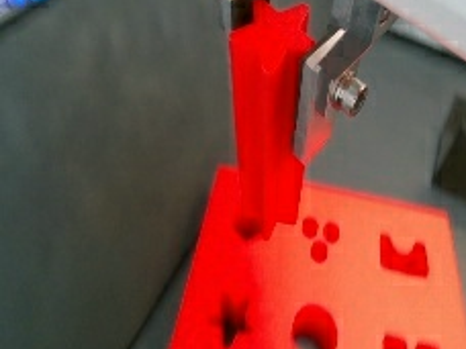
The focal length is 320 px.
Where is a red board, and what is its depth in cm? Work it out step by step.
Pixel: (370, 280)
Opposite edges: (184, 301), (460, 301)
Apparent span = 460 - 184 = 276 px
Physical span: about 22.9 cm
Depth = focal length * physical span / apparent span = 320 * 22.9 / 276 = 26.6 cm
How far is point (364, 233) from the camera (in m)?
0.296
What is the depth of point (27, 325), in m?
0.234
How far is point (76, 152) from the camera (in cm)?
26.8
